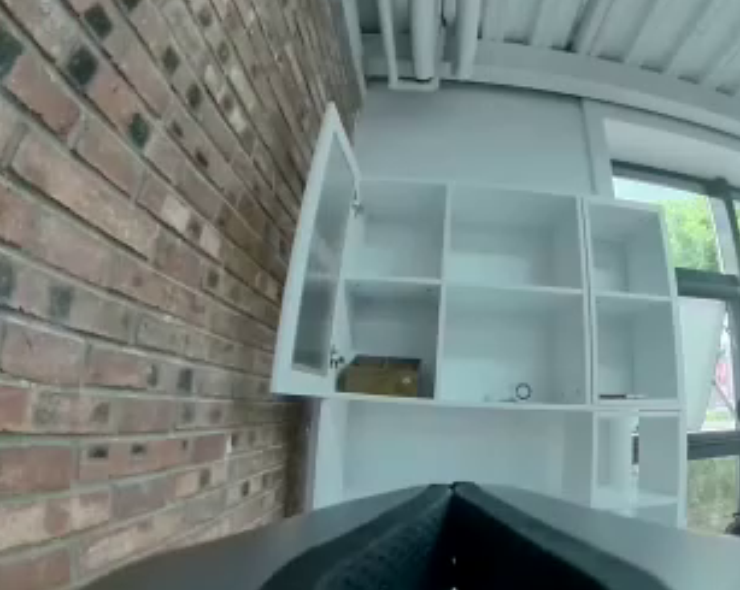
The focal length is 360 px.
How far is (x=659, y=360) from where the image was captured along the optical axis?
84.1 cm

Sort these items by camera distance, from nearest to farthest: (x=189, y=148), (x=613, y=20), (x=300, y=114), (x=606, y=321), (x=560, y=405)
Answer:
1. (x=189, y=148)
2. (x=560, y=405)
3. (x=300, y=114)
4. (x=606, y=321)
5. (x=613, y=20)

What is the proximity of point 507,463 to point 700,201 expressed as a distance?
193.1cm

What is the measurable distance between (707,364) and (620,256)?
1015 mm

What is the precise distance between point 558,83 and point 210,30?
1.499 meters

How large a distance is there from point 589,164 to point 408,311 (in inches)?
40.87

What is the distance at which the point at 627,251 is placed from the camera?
3.483 feet

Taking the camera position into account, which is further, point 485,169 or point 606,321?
point 485,169

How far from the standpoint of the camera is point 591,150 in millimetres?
1353

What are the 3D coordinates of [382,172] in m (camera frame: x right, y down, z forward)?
(0.039, -0.499, 1.453)

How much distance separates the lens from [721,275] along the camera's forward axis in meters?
1.350

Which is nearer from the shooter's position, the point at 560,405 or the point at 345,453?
the point at 560,405

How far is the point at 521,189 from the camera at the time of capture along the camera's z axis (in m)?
0.991

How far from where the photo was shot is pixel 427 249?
1.228 meters

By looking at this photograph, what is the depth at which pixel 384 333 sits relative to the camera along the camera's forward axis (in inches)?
45.99

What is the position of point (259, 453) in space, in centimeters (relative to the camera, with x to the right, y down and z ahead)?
(-27.6, 37.5, 83.5)

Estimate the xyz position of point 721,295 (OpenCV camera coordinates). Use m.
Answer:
(1.808, -0.027, 1.338)

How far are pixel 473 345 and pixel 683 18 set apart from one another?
1735 mm

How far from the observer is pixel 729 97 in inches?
47.48

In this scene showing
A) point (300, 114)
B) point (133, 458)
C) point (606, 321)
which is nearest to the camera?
point (133, 458)

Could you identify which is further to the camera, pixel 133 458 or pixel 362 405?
pixel 362 405

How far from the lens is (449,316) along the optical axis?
3.779 ft

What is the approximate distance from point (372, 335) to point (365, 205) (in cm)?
42.8
